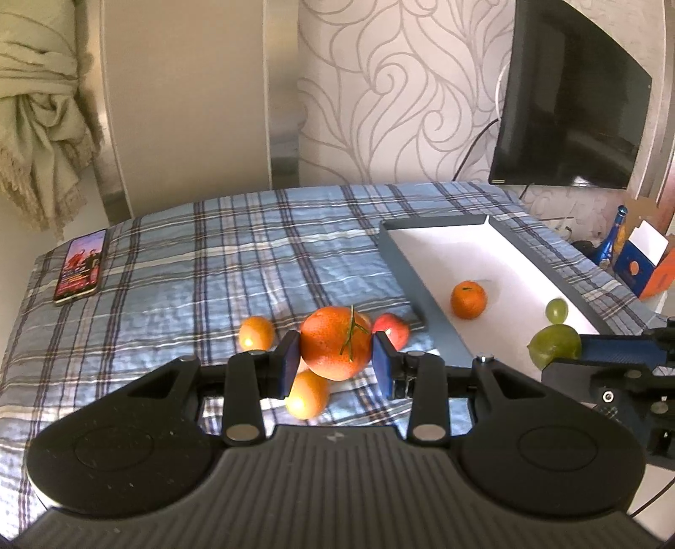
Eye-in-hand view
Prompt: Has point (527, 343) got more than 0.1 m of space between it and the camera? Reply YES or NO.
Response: YES

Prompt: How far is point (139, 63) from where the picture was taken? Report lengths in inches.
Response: The z-distance from the camera to point (139, 63) is 14.3 in.

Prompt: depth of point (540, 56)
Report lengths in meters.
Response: Point (540, 56) lies at roughly 0.489 m from the camera.

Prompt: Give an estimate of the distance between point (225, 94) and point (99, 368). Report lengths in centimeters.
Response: The segment joining point (225, 94) and point (99, 368) has a length of 44.4 cm.

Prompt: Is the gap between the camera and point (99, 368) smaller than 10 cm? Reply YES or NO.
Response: NO

